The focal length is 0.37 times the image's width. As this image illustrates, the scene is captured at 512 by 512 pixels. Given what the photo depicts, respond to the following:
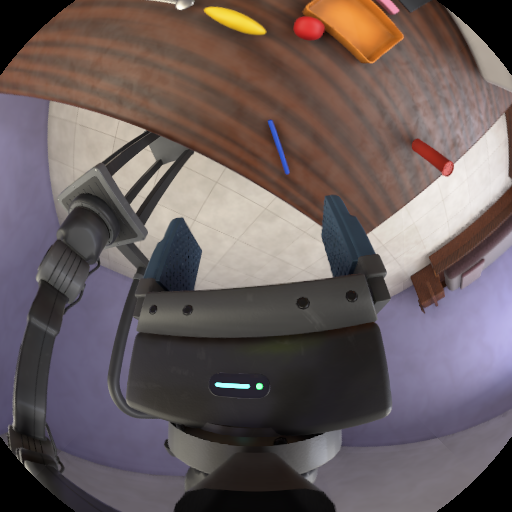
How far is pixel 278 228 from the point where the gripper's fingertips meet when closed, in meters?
1.457

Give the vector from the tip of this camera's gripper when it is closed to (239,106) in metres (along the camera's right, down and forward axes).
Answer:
(-0.030, -0.258, 0.145)

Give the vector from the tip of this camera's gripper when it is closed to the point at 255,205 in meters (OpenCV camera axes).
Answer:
(-0.003, -0.356, 1.248)

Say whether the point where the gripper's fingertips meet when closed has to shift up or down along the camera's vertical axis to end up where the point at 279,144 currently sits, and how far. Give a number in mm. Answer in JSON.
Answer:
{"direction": "up", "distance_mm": 202}

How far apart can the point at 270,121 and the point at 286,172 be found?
0.120 metres

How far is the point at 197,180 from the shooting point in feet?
3.934

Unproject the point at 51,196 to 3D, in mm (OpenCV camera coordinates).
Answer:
(-2151, -626, 1061)

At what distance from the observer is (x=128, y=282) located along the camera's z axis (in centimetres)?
222.0

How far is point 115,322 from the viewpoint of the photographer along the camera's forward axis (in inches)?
72.49

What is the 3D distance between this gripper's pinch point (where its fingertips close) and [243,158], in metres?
0.301

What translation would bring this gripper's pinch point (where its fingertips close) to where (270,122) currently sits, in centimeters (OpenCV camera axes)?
(2.8, -23.1, 16.4)

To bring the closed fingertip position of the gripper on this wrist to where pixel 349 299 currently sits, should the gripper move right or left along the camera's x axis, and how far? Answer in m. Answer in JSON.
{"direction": "right", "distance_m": 0.033}

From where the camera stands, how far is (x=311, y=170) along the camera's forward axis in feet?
1.253

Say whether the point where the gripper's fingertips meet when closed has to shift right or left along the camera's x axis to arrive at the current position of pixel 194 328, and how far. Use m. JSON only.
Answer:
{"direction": "left", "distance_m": 0.022}

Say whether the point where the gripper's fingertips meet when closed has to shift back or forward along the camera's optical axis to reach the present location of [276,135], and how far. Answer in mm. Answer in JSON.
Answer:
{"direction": "forward", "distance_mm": 186}

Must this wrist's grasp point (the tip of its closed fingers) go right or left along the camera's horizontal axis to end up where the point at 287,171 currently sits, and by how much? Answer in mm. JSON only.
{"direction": "right", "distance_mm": 69}

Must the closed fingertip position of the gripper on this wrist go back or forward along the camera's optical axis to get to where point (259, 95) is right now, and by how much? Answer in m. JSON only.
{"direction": "forward", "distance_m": 0.127}

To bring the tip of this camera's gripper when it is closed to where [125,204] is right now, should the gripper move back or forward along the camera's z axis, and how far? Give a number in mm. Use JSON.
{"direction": "forward", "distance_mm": 161}
